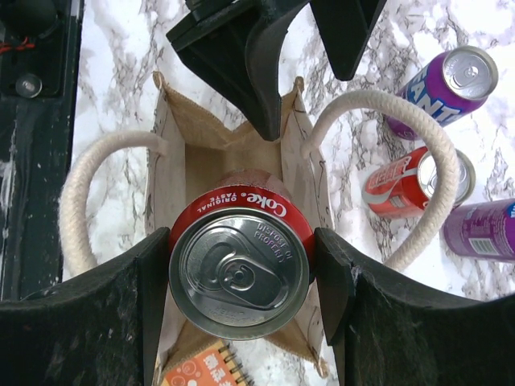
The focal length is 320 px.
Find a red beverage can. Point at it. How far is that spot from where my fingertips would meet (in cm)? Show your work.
Where the fingertips would meet: at (244, 233), depth ≈ 14.9 cm
Red beverage can: at (242, 241), depth ≈ 11.9 cm
Forward = object depth − fingertip depth = 11.9 − 14.9 = -3.0 cm
Right of the fingertips ≈ 0.1 cm
Down from the fingertips ≈ -0.1 cm
Distance = √(forward² + right² + down²) = √((-3.0)² + 0.1² + (-0.1)²) = 3.0 cm
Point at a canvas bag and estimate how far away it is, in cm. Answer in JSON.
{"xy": [203, 153], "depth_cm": 38.2}
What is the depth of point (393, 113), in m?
0.152
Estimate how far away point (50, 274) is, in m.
0.358
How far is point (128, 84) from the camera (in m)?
0.392
